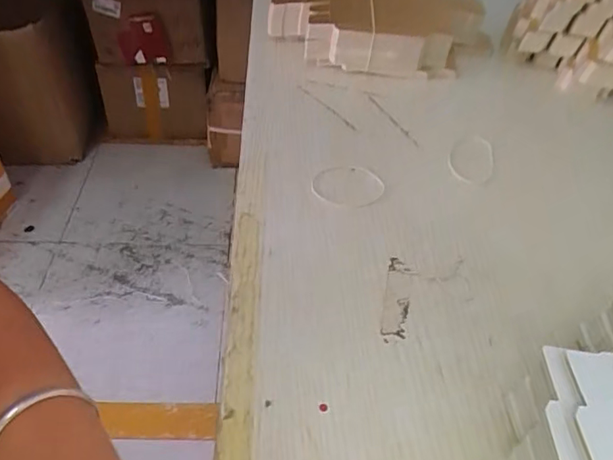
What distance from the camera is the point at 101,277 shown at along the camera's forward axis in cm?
128.4

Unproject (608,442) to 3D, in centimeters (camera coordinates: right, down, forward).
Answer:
(13.6, 9.6, 24.2)

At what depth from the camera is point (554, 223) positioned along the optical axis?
16.20 inches

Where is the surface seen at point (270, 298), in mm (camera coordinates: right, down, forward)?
(-25, 47, 359)

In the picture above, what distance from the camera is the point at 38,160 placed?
159.4 cm

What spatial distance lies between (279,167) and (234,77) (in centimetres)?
98.3

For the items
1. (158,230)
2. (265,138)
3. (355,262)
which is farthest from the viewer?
(158,230)

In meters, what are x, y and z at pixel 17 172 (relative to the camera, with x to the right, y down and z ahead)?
(-0.872, -0.172, 1.515)

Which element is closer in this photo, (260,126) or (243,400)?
(243,400)

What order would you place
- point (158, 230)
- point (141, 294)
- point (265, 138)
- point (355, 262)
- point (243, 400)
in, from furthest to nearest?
point (158, 230), point (141, 294), point (265, 138), point (355, 262), point (243, 400)

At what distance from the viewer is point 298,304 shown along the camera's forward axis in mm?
354

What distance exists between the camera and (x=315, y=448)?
28.4 centimetres

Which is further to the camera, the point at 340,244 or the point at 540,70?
the point at 540,70

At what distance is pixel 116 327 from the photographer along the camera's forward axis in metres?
1.18

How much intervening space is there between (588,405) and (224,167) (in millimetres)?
1409

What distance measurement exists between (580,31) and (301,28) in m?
0.30

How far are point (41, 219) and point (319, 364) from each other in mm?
1313

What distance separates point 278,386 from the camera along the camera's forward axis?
30.5 centimetres

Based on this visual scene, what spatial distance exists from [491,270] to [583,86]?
10.96 inches

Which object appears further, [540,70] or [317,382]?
[540,70]

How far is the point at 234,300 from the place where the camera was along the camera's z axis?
345mm

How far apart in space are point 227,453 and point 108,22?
1.45m

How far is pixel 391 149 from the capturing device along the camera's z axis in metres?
0.49
